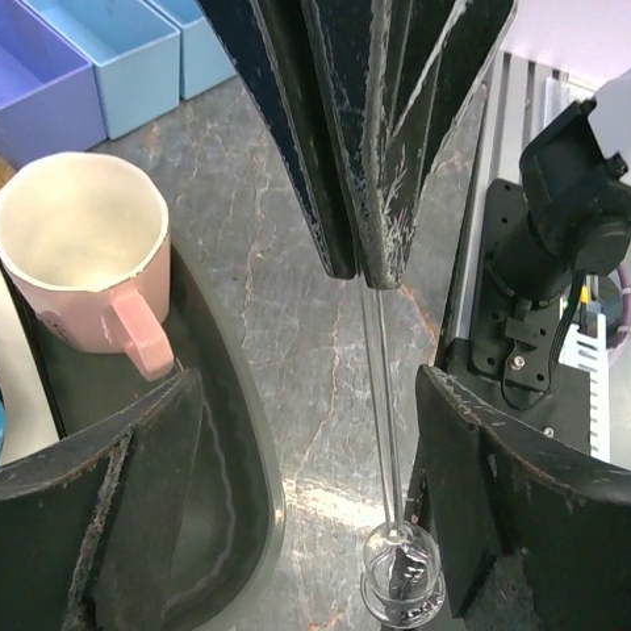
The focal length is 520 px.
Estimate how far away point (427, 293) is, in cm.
41.0
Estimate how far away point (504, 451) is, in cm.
8.6
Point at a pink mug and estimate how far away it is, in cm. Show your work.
Location: (78, 226)
Edges: (76, 152), (81, 349)
Size in pixels = √((81 - 76)² + (349 - 152)²) = 197 px
Real size ≈ 10.9 cm
Depth = focal length · real size / size in pixels = 520 · 10.9 / 197 = 28.8 cm
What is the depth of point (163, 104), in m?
0.43
